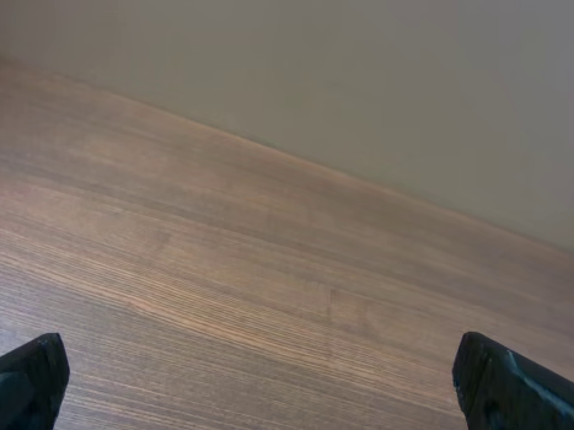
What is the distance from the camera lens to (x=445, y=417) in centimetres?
31.8

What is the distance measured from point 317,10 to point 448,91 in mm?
215

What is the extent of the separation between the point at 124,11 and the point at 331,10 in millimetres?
285

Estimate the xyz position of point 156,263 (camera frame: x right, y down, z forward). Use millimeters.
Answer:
(-114, 43, 343)

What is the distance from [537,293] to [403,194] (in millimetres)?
226

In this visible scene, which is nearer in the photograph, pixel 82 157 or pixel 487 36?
pixel 82 157

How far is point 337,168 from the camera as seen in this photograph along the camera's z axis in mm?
645

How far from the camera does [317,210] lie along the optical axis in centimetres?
51.7

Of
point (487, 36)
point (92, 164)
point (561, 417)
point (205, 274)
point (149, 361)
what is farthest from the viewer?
point (487, 36)

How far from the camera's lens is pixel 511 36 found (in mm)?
532

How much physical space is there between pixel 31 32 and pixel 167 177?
1.115 feet

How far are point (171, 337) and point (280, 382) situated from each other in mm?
87

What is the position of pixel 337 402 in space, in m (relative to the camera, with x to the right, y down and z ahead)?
(0.037, 0.138, 0.294)

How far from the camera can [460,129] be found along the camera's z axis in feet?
1.970

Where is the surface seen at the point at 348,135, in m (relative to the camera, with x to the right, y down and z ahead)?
(0.093, -0.121, 0.616)

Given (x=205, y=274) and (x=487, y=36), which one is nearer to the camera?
(x=205, y=274)

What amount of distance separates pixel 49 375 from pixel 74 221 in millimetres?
302

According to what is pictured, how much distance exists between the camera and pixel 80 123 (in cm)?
49.1

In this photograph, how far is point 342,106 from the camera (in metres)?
0.593

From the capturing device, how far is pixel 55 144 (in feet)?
1.434

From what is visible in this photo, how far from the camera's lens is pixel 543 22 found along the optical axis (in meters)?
0.522

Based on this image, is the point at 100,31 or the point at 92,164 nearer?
the point at 92,164

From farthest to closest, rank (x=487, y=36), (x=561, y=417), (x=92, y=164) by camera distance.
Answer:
(x=487, y=36), (x=92, y=164), (x=561, y=417)
